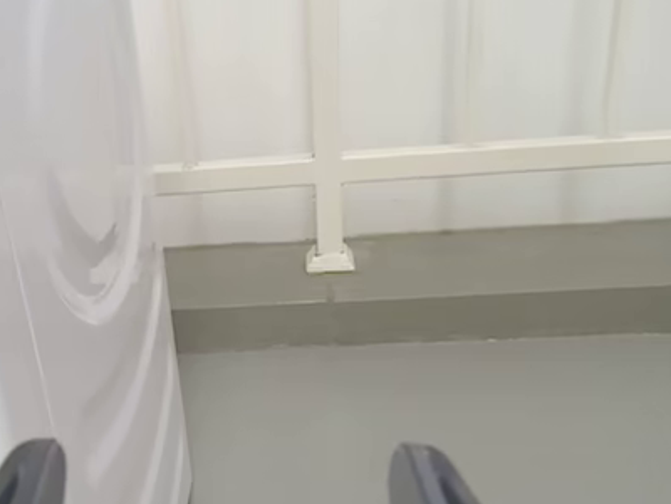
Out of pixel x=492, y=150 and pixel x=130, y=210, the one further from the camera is pixel x=492, y=150.
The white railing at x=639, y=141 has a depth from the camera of 4.2 feet.
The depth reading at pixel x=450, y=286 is 4.1 feet.
